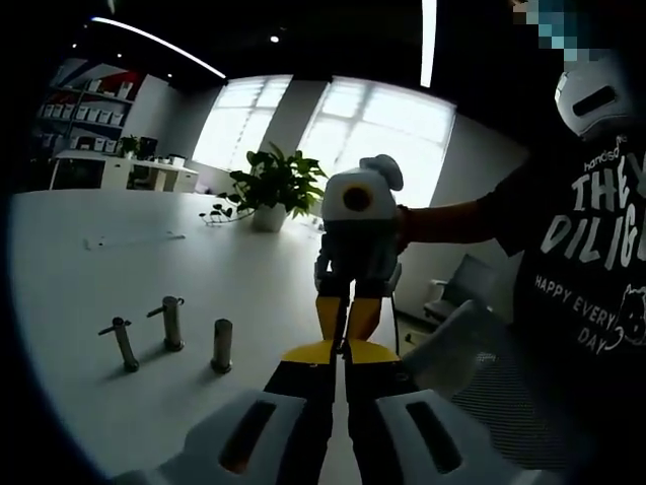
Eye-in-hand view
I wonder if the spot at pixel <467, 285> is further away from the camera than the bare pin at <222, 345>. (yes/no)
Yes.
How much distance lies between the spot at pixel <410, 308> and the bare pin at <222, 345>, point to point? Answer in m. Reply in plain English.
Somewhere around 2.50 m.
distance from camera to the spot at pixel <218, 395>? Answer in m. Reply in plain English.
0.16 m or so.
